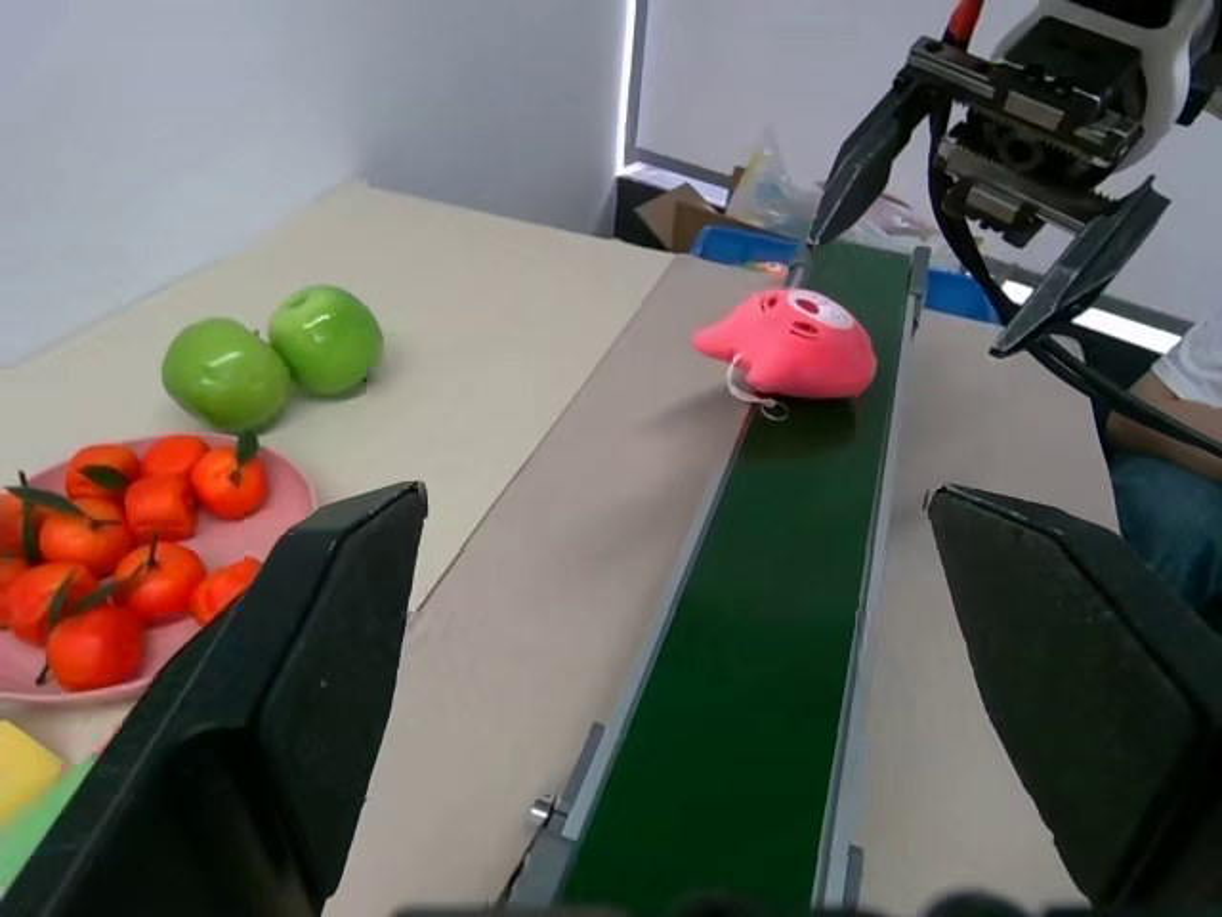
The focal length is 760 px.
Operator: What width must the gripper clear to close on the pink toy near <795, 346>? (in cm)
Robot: 6.0
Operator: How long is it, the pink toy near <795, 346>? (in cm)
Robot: 9.9
